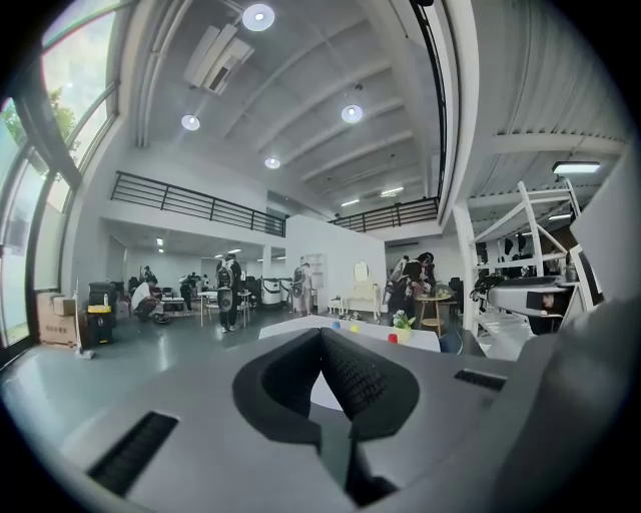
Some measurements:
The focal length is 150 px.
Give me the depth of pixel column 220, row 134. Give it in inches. 162.8 inches
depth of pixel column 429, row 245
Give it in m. 5.432 metres
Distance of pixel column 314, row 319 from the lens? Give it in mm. 1471 millimetres
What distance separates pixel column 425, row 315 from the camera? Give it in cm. 337.3 centimetres
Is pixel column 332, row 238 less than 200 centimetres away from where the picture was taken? nope
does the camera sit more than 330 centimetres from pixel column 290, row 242 yep
